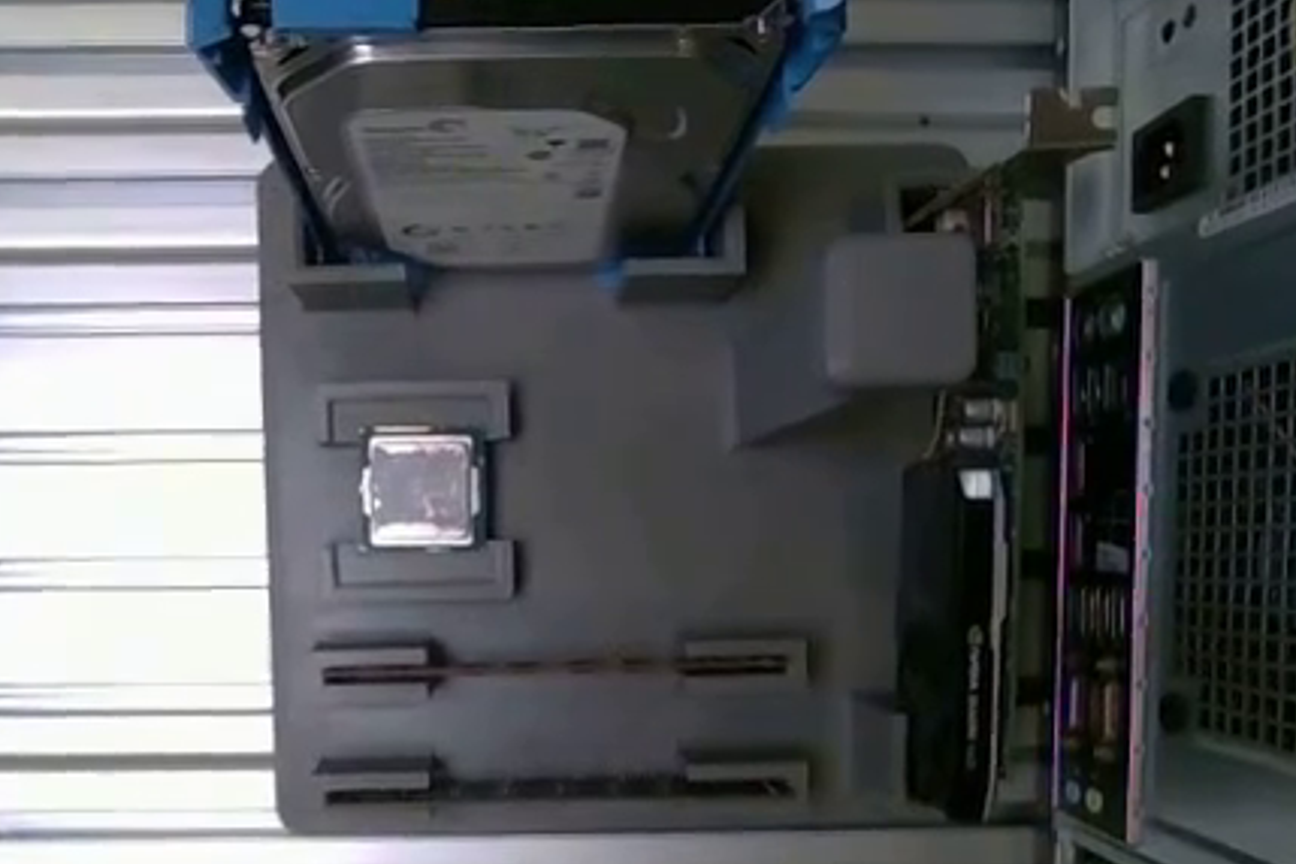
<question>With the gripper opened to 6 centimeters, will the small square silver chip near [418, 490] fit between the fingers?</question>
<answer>yes</answer>
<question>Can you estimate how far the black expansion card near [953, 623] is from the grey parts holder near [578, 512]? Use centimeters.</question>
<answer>11 centimeters</answer>
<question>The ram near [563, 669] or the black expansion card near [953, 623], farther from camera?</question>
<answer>the ram</answer>
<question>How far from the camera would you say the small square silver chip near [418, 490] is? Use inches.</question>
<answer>14 inches</answer>
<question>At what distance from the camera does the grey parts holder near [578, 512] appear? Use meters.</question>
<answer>0.36 meters</answer>
